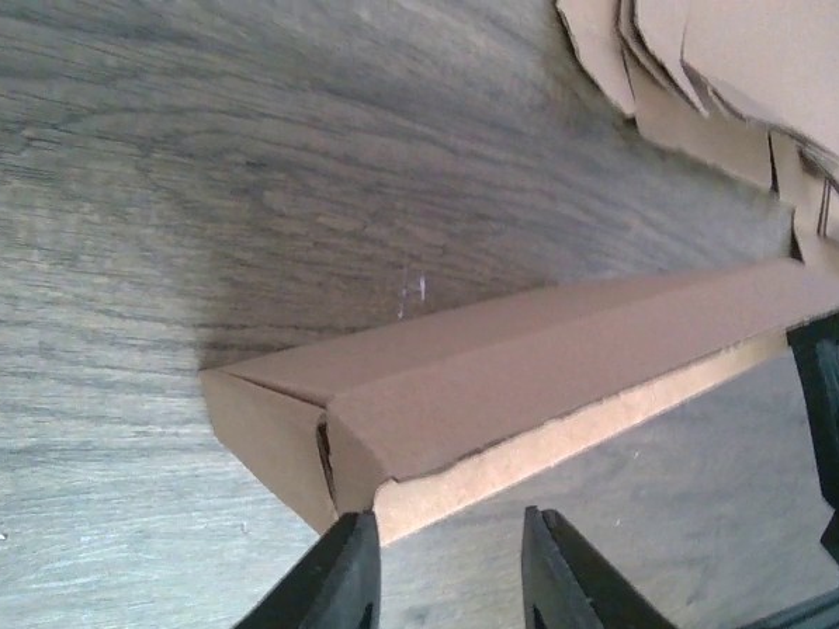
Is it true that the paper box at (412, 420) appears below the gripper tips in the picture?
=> no
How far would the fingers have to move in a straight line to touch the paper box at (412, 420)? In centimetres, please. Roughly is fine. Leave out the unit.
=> 3
